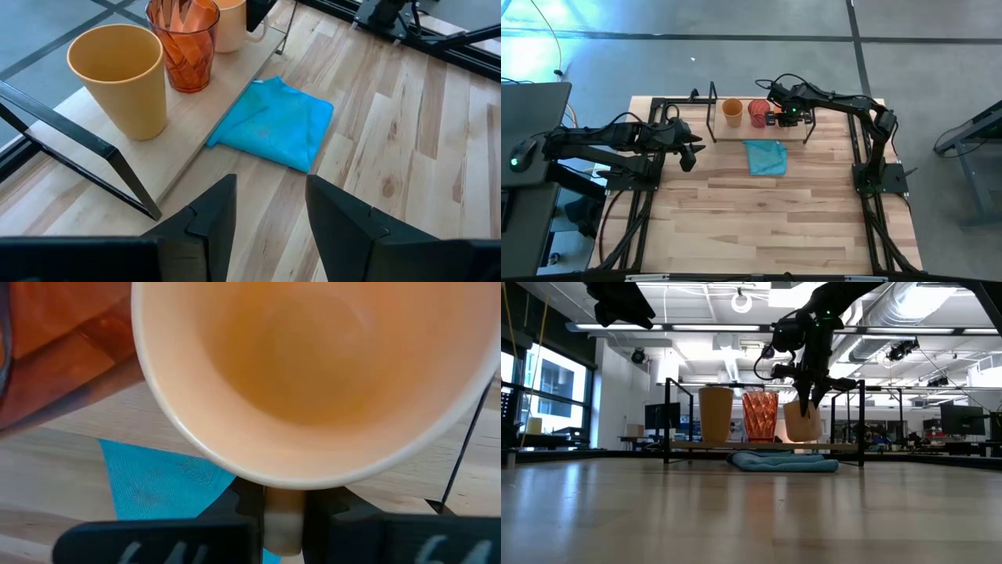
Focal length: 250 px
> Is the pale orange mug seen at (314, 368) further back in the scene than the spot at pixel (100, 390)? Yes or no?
no
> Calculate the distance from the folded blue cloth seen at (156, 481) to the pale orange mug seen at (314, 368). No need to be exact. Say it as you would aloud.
one hundred sixty-four millimetres
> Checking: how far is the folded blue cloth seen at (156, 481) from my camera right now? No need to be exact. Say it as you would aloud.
two hundred nineteen millimetres
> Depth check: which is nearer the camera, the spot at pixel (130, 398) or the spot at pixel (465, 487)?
the spot at pixel (130, 398)
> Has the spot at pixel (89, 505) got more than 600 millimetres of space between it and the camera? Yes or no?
no
